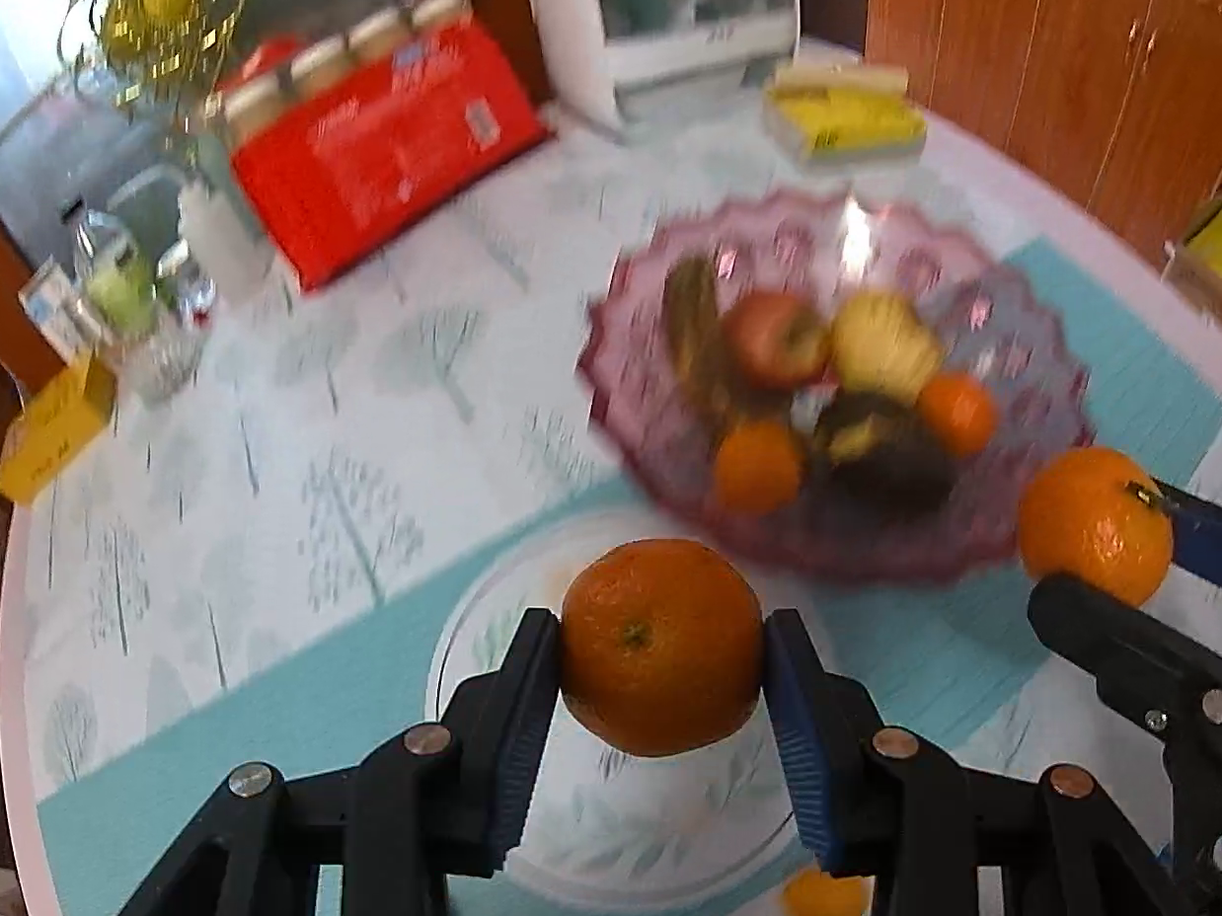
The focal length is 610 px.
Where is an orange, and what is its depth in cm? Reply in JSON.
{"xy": [663, 644], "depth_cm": 10.8}
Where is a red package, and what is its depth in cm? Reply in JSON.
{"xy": [411, 127], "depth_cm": 44.9}
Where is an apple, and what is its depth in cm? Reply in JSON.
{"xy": [779, 341], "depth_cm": 31.7}
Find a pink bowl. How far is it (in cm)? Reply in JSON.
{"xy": [822, 248], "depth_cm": 37.6}
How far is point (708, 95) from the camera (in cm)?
54.8
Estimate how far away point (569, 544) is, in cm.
32.6
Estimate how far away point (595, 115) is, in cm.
53.7
